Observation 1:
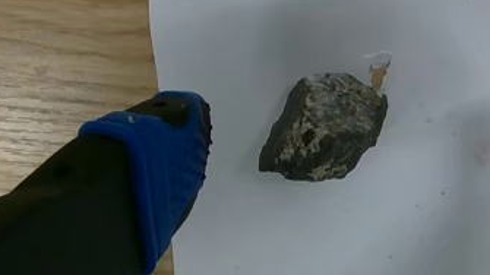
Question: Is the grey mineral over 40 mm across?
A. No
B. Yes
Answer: A.

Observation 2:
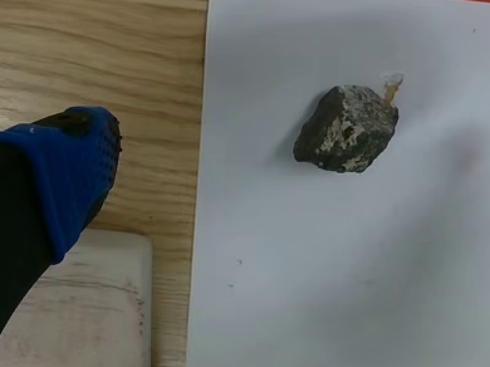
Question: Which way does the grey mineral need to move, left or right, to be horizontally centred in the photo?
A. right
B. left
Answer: B.

